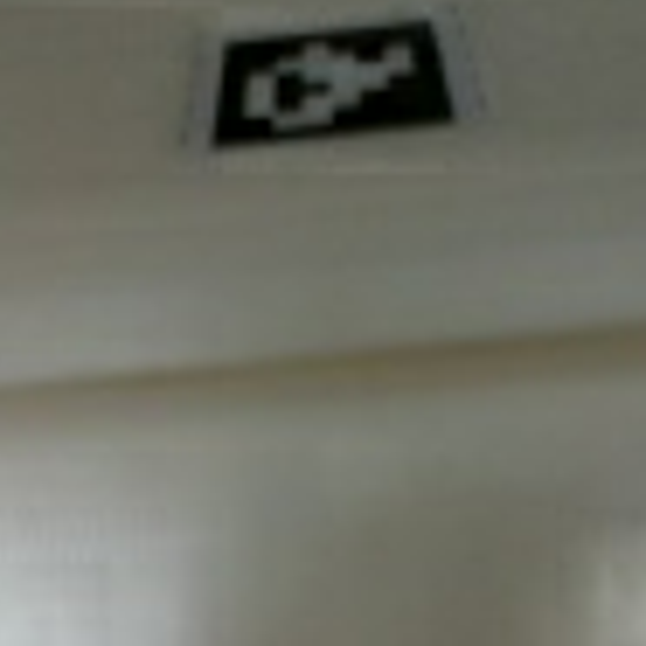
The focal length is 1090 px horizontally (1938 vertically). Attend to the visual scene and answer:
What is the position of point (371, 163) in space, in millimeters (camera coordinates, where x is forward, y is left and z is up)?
(75, -3, 6)

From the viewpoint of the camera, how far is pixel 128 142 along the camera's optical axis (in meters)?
0.08

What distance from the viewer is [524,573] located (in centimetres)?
7.7

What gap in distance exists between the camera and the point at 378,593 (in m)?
0.08

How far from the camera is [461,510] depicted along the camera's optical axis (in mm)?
76

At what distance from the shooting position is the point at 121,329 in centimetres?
7.5

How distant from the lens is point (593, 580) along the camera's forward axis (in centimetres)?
7.7

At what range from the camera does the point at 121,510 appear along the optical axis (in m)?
0.08

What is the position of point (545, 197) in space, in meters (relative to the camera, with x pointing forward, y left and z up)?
(0.080, -0.016, 0.005)

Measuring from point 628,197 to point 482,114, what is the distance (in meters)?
0.01

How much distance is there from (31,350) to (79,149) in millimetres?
11

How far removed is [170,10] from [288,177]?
30 millimetres

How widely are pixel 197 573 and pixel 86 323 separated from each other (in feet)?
0.04

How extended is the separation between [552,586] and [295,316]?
0.069 ft

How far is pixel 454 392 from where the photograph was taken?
0.07m

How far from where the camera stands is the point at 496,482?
76 mm

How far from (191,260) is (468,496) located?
21mm

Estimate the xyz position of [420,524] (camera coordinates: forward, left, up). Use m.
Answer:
(0.076, -0.007, -0.008)
